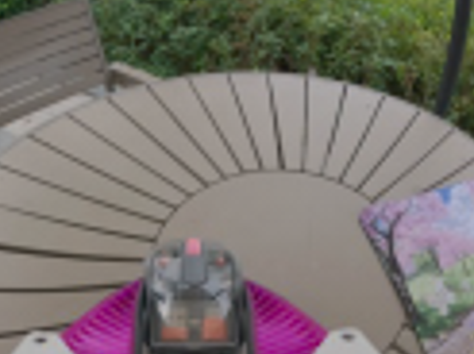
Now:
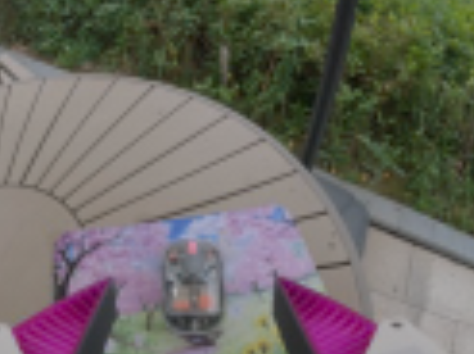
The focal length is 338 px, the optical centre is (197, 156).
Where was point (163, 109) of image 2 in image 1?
[369, 104]
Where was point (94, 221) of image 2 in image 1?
[380, 197]
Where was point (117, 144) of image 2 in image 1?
[353, 132]
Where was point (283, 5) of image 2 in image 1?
[372, 27]
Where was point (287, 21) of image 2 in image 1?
[376, 42]
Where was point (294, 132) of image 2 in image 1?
hidden
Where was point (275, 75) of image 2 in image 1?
hidden
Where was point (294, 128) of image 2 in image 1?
hidden
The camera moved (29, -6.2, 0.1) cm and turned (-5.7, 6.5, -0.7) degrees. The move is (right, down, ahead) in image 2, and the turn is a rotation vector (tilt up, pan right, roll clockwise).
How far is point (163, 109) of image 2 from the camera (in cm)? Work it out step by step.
In image 1: (369, 104)
Lens distortion: too large to triangulate
Depth ≈ 54.2 cm
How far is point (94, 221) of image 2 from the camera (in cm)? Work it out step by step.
In image 1: (380, 197)
Lens distortion: too large to triangulate
Depth ≈ 37.1 cm
